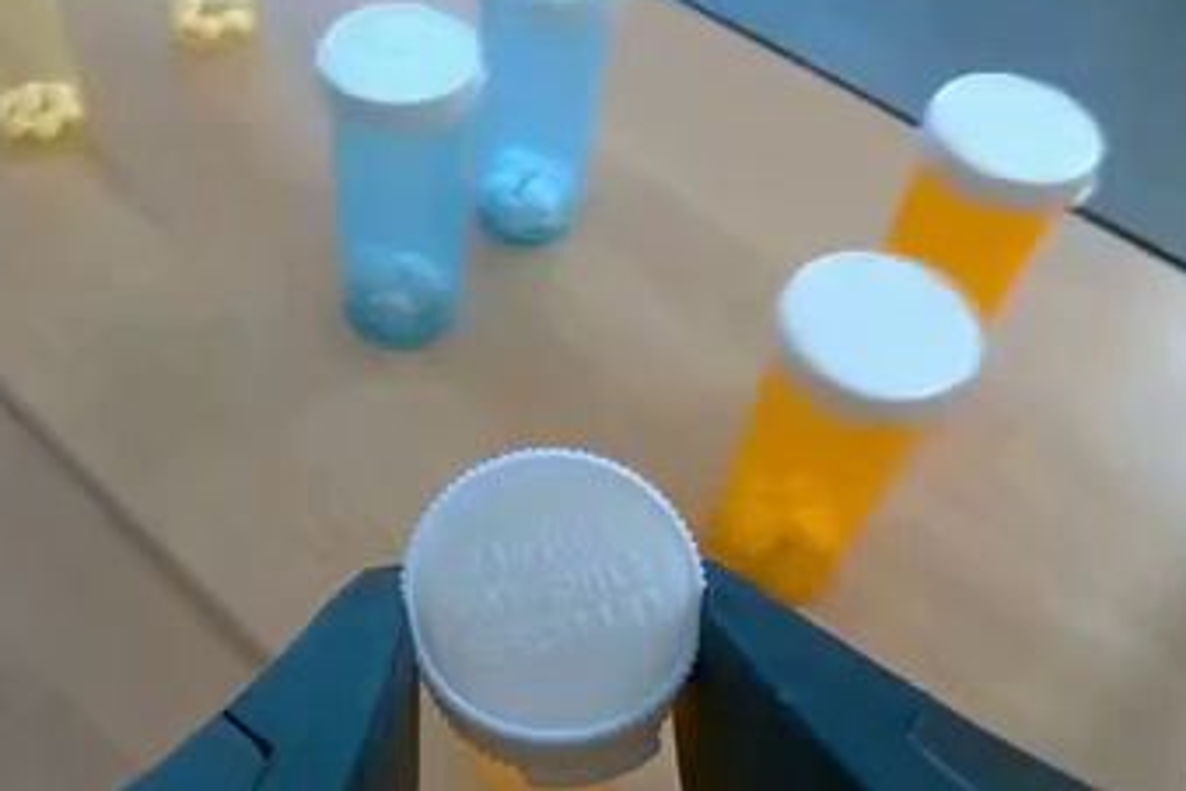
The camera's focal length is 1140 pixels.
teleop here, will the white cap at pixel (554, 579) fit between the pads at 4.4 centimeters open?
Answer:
Yes.
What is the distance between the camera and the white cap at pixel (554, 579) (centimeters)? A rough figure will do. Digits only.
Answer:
9
